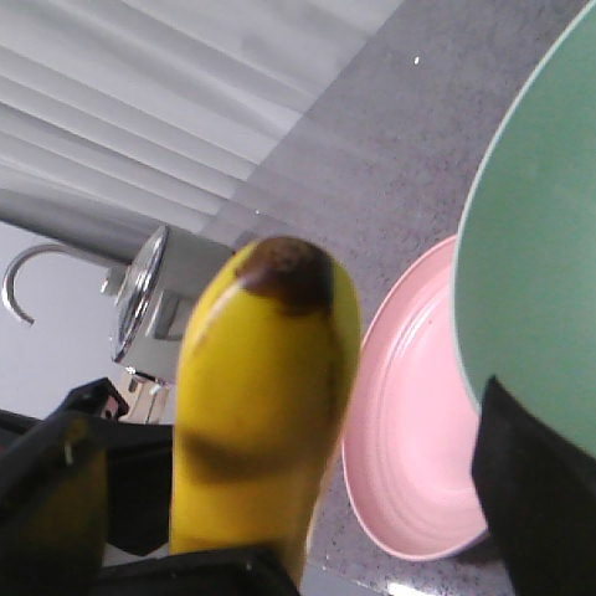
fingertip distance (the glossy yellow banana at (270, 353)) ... 1.0 inches
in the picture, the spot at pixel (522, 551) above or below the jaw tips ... below
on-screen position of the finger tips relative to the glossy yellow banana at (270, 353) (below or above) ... below
